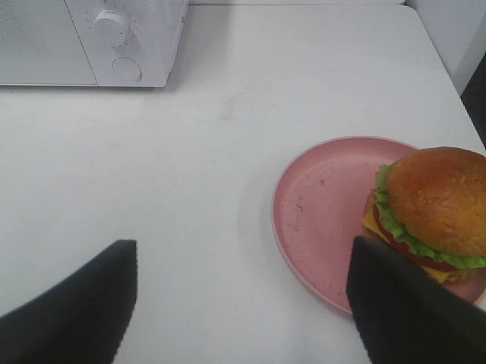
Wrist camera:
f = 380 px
### From the tips of the fingers, how far forward along the approach axis is the burger located at x=433, y=208 in inches?
For the fingertips to be even with the burger located at x=433, y=208, the arm must advance 6.7 inches.

### How far should you strafe to line up with the burger located at x=433, y=208 in inches?
The lateral offset of the burger located at x=433, y=208 from the gripper fingertips is 6.1 inches right.

